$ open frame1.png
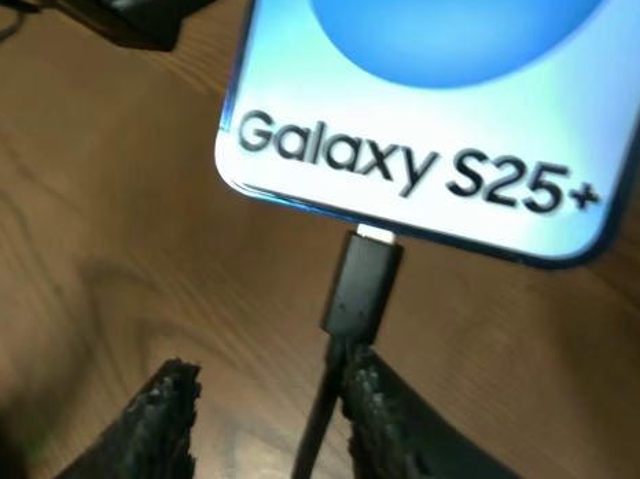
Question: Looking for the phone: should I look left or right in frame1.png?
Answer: Right

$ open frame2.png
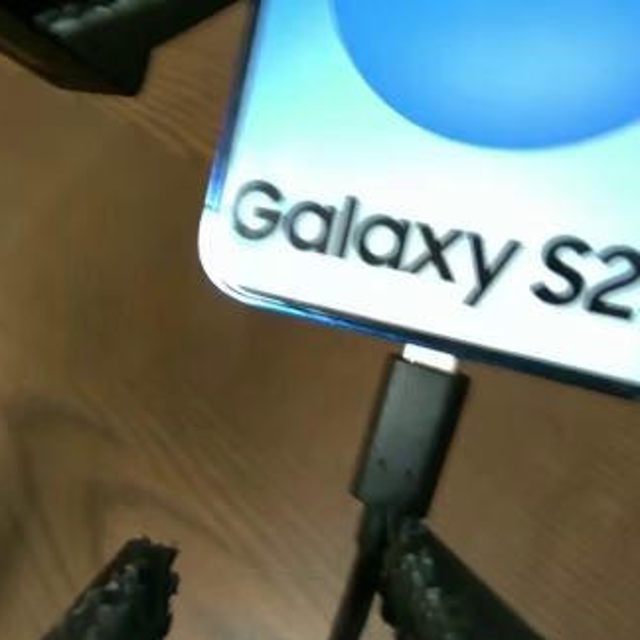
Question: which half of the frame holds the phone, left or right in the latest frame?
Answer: Right

